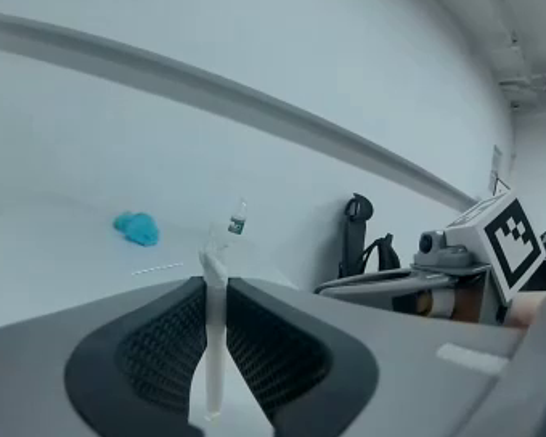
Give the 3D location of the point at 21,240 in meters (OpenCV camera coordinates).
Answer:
(-0.623, 0.094, 0.420)

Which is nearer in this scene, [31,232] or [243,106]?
[31,232]

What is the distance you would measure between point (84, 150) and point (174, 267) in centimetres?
76.9

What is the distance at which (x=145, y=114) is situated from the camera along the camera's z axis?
38.00 inches

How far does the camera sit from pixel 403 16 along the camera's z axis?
1.332 metres

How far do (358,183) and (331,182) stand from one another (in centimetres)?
24.2

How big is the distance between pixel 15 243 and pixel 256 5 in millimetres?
1367

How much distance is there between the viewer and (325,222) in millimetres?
1625

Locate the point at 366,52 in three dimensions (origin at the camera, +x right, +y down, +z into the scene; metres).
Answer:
(0.624, -0.963, 1.262)

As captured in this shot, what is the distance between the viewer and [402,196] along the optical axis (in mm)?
1923

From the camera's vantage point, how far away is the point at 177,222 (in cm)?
119.7

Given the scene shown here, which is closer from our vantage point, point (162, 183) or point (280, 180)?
point (162, 183)

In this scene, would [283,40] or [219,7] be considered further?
[283,40]

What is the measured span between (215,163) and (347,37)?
1063mm

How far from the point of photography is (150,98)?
95.1 cm

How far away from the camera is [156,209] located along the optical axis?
1129mm

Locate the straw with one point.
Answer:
[214, 367]

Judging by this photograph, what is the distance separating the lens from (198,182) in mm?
1182
